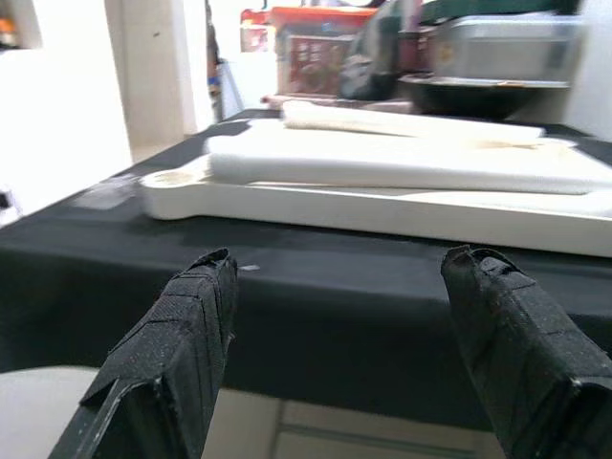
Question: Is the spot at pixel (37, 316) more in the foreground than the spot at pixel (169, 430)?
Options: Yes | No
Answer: No

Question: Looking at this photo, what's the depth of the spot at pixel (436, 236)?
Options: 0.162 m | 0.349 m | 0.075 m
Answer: 0.349 m

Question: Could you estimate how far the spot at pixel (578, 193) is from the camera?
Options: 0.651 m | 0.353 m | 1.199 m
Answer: 0.353 m

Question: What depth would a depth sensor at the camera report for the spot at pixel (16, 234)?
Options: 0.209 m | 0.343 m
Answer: 0.343 m

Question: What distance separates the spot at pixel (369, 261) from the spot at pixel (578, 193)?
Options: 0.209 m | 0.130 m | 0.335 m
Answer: 0.209 m

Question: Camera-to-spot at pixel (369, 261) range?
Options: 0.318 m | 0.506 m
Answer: 0.318 m

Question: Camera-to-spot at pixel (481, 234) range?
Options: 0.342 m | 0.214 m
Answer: 0.342 m

